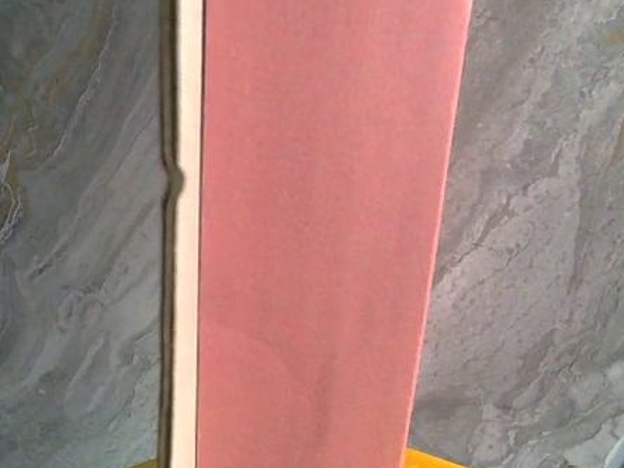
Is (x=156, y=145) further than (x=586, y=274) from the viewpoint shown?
No

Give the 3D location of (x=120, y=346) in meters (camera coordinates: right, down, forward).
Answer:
(-0.072, 0.042, 0.200)

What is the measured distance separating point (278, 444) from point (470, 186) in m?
0.150

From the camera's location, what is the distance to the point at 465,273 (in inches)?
8.03

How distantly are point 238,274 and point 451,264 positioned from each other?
6.04 inches

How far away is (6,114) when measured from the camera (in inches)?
7.06

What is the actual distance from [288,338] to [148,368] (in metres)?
0.156

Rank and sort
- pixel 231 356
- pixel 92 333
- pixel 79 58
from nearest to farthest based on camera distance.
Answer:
pixel 231 356
pixel 79 58
pixel 92 333

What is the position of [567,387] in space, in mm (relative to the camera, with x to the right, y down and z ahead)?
(100, 60, 217)

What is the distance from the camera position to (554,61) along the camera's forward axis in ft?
0.622

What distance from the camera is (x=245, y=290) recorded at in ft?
0.202

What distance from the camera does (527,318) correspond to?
8.25 inches

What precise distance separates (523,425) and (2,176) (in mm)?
217

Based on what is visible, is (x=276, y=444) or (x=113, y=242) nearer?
(x=276, y=444)

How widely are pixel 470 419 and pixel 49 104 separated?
0.193 meters

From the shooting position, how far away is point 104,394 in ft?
0.669

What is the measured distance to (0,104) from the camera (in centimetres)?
17.9

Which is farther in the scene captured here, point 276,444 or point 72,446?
point 72,446

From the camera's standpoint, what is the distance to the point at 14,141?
181 mm

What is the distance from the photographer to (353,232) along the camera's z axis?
6.2cm

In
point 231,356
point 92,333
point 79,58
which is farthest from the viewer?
point 92,333

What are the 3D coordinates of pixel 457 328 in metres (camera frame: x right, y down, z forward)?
(0.054, 0.036, 0.208)
